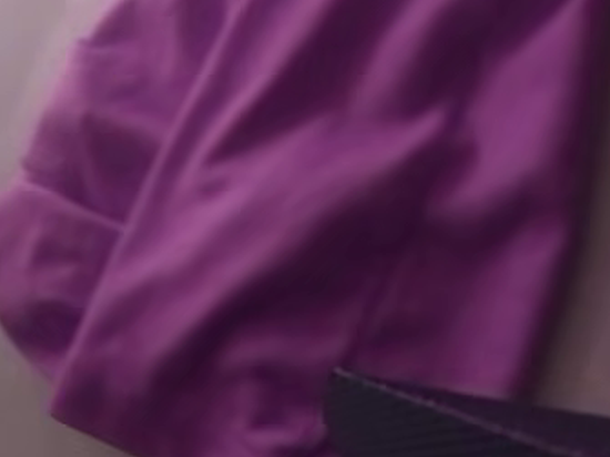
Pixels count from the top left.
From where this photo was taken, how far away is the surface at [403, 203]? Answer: Approximately 17.3cm.
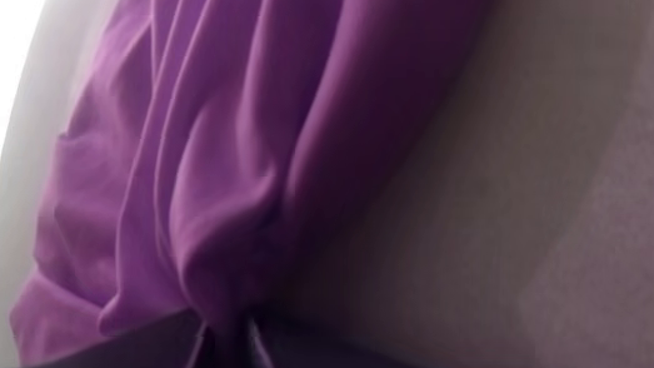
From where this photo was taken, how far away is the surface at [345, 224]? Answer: Approximately 8.9cm.
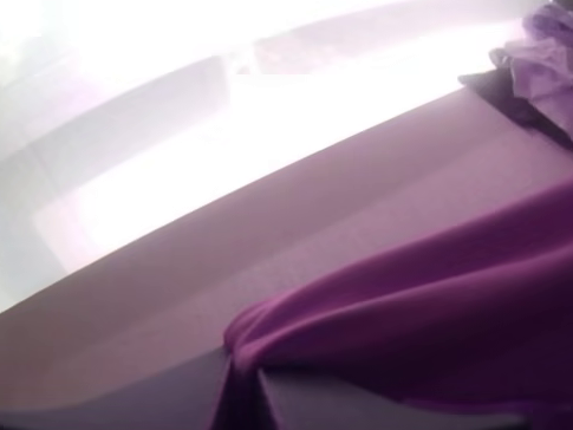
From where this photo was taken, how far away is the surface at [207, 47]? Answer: Approximately 51.8cm.
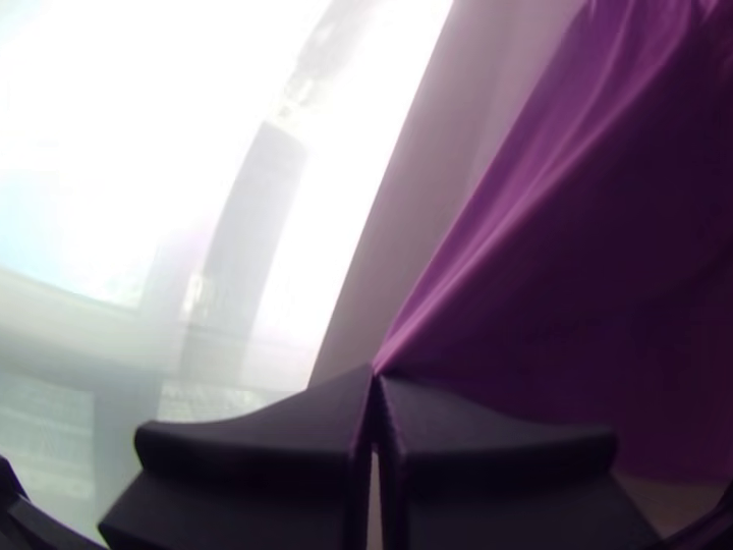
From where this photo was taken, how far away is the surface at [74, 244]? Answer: Approximately 31.6cm.
